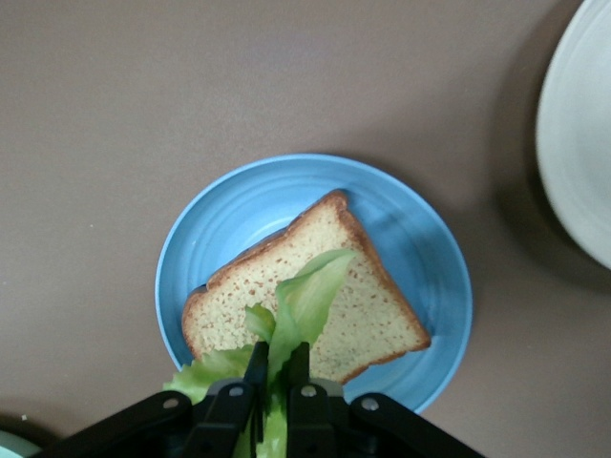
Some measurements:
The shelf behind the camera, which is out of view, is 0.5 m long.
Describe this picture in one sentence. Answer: A black gripper holds green lettuce over a slice of bread on a blue plate, with part of a white round dish at the right on a brownish-grey surface.
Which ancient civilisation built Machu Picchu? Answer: Machu Picchu was built by the Inca.
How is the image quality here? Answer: The photo is a little soft and dim, but the main items are easy to make out.
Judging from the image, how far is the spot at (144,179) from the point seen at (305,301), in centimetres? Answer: 16.1 centimeters
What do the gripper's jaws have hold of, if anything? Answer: They are holding a piece of green lettuce.
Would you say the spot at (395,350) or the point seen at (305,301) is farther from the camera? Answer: the spot at (395,350)
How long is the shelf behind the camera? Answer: The shelf is 0.5 m long.
